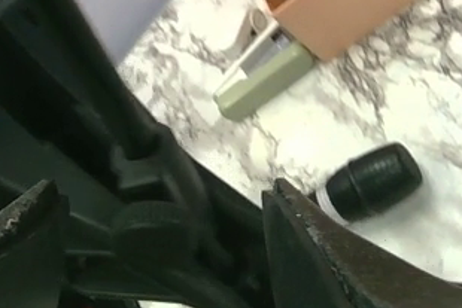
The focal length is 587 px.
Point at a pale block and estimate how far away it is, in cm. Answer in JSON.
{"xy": [264, 73], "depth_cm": 55.5}
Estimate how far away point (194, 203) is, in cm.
15.7
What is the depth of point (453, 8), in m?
0.476
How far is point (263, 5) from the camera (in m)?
0.636
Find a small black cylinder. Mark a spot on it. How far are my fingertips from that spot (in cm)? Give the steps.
Where the fingertips would meet: pixel (163, 191), depth ≈ 14.9 cm
Small black cylinder: pixel (373, 182), depth ≈ 42.0 cm
Forward = object depth − fingertip depth = 42.0 − 14.9 = 27.1 cm
Right of the fingertips ≈ 14.0 cm
Down from the fingertips ≈ 2.9 cm
Distance = √(forward² + right² + down²) = √(27.1² + 14.0² + 2.9²) = 30.6 cm
